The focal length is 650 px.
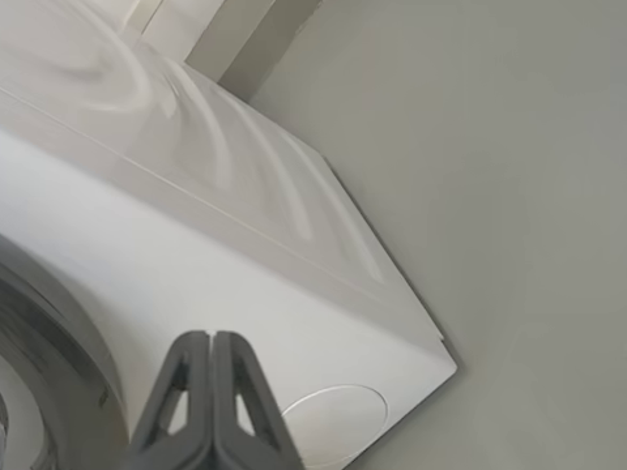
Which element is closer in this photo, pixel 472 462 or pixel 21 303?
pixel 21 303

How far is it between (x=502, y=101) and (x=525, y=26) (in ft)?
0.28

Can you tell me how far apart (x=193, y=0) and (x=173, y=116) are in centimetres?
64.3

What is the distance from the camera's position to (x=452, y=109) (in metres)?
0.71

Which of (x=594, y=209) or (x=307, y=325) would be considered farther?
(x=594, y=209)

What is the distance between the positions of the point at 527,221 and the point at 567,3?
0.740ft

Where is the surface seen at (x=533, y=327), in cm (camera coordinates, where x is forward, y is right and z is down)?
(52.7, 16.6, 7.1)

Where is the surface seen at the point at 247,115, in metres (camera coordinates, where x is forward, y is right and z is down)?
(0.701, -0.073, -0.132)

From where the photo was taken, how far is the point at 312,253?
1.633ft

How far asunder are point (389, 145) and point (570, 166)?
0.751 ft

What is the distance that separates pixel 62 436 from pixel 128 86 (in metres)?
0.28

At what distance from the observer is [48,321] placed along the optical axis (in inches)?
13.66

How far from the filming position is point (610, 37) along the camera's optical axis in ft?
1.94

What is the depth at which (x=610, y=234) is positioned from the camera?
51.4cm

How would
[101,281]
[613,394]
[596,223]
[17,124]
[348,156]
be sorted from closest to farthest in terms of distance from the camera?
1. [17,124]
2. [101,281]
3. [613,394]
4. [596,223]
5. [348,156]

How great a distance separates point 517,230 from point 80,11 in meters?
0.44

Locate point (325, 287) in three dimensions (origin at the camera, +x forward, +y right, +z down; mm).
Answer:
(466, 8, 38)

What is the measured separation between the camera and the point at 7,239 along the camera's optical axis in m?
0.35

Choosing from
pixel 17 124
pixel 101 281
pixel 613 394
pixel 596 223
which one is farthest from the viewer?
pixel 596 223

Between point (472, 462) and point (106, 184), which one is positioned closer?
point (106, 184)

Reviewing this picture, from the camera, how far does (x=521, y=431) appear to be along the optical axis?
1.630ft

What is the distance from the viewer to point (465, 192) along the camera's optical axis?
2.107 feet

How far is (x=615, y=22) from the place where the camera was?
23.33 inches
